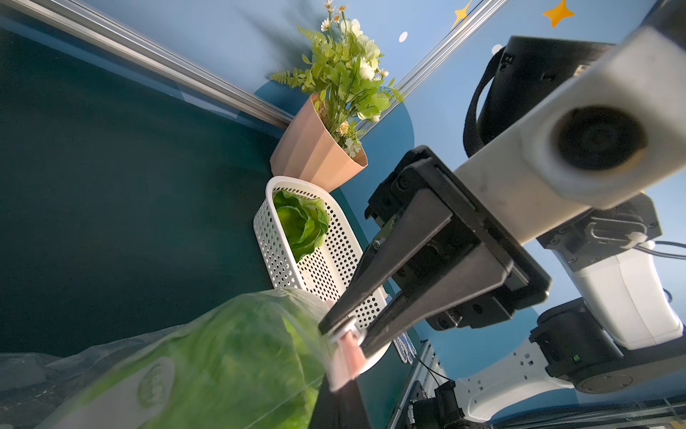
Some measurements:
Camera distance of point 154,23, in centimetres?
35.4 centimetres
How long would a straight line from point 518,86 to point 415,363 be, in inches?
26.7 inches
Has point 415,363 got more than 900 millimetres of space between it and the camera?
No
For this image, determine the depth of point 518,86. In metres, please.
0.135 metres
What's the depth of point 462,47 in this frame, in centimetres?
68.1 centimetres
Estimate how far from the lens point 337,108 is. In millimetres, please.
506 millimetres
